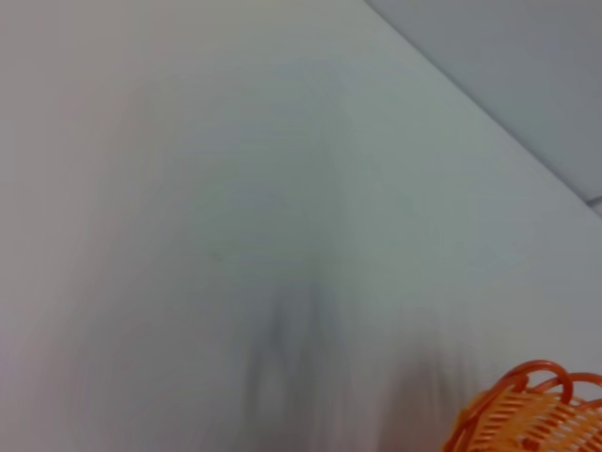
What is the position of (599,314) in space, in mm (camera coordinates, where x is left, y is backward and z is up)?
(-226, -429, -64)

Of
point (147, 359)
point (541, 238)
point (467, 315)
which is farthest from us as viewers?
point (541, 238)

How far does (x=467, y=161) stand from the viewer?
37.2 centimetres

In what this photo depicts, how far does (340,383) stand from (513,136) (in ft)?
1.044

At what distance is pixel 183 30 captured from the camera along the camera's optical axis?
0.232 m

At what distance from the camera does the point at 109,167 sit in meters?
0.181

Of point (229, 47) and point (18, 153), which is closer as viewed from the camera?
point (18, 153)

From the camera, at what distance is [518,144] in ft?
1.491

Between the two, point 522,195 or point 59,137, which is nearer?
point 59,137

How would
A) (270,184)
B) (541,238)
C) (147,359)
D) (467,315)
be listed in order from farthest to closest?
(541,238) > (467,315) > (270,184) > (147,359)

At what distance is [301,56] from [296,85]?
23 millimetres

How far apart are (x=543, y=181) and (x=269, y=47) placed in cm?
28.7

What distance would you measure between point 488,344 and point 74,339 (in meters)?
0.217

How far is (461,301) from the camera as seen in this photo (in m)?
0.296

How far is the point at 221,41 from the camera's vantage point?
9.65 inches

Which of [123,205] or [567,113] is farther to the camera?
[567,113]

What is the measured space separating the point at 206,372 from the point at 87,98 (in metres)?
0.095

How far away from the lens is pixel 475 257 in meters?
0.325

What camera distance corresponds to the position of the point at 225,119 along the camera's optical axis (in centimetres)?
22.7

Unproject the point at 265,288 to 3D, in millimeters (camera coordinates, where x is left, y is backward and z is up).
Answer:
(10, -205, -22)

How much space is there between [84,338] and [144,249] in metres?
0.034

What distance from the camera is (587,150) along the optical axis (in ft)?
1.539

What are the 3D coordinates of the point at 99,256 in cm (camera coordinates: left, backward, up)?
(5.6, -16.6, -0.8)
